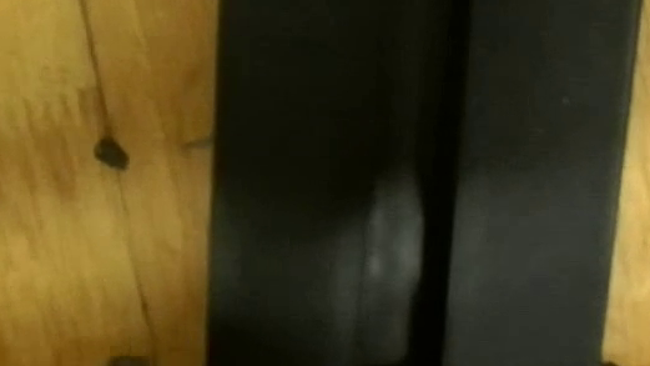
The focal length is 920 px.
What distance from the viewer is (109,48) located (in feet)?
0.510

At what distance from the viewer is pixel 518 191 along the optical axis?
0.485ft

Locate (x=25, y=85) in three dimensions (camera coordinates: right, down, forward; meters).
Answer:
(-0.052, -0.017, 0.154)

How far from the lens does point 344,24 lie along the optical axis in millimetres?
142

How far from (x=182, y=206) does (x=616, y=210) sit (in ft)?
0.231

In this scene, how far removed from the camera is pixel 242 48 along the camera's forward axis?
14.2 centimetres

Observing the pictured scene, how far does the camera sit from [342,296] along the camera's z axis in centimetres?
14.5

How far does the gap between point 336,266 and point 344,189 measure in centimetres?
1.2

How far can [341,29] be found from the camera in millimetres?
142

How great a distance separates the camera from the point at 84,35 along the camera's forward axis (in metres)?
0.155

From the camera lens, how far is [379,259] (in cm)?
14.9

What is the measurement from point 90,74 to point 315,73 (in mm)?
41

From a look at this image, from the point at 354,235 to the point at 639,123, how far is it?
55 mm

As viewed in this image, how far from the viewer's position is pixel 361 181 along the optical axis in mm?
145

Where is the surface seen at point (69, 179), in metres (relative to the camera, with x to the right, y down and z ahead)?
(-0.045, -0.001, 0.156)

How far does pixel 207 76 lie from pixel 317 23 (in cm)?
2.5

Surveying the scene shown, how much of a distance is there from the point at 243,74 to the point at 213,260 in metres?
0.030

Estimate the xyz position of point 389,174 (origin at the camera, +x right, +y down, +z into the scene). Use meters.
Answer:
(0.010, -0.001, 0.148)
